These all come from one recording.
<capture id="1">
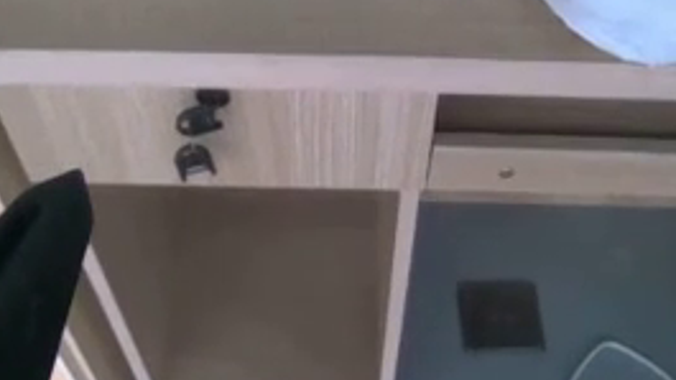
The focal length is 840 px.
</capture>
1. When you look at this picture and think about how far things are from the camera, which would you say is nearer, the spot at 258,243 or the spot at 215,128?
The spot at 215,128
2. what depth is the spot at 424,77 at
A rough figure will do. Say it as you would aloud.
Four hundred eighty-two millimetres
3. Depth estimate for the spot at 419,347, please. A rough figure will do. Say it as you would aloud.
One thousand eighty-eight millimetres
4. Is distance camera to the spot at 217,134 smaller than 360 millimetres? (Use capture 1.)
No
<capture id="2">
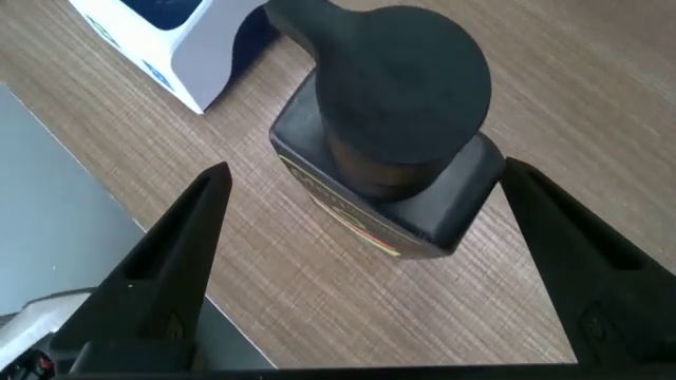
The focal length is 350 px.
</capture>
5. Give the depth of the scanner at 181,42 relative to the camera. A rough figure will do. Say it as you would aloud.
One hundred sixty-three millimetres
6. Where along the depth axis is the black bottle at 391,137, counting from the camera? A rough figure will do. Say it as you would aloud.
Sixty-one millimetres
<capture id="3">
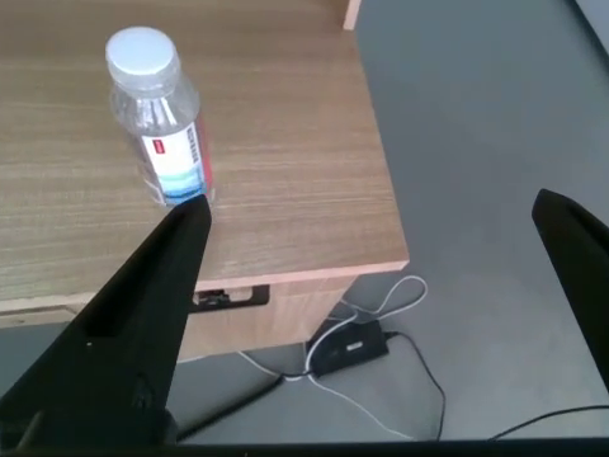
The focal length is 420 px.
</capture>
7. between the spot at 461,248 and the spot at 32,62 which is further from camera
The spot at 461,248
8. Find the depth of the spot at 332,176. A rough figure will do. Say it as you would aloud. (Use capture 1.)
Five hundred seventy-six millimetres
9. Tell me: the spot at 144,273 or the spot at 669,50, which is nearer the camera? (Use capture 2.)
The spot at 144,273
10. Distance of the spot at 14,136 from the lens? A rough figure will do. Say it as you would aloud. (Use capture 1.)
Five hundred forty-four millimetres
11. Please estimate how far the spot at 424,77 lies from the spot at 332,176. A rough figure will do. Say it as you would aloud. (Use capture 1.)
One hundred twenty-one millimetres
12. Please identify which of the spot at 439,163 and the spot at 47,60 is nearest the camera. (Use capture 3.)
The spot at 47,60
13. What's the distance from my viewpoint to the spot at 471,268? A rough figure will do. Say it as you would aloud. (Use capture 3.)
One thousand two hundred ninety-eight millimetres
